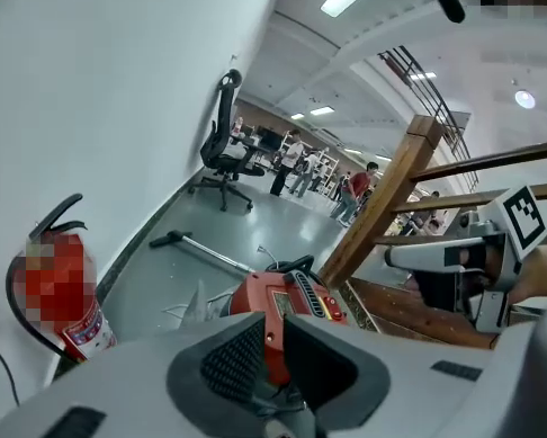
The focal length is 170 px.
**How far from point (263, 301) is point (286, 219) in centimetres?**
Roughly 181 cm

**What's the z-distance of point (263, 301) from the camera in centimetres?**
Roughly 27 cm

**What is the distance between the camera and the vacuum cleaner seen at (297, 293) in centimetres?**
Roughly 30 cm

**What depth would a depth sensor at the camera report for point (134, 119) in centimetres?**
Roughly 41 cm

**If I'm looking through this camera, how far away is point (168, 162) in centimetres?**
Roughly 88 cm

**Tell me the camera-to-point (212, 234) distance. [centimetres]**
Roughly 111 cm

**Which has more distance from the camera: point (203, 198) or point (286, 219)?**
Point (286, 219)

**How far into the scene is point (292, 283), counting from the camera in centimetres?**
Roughly 32 cm

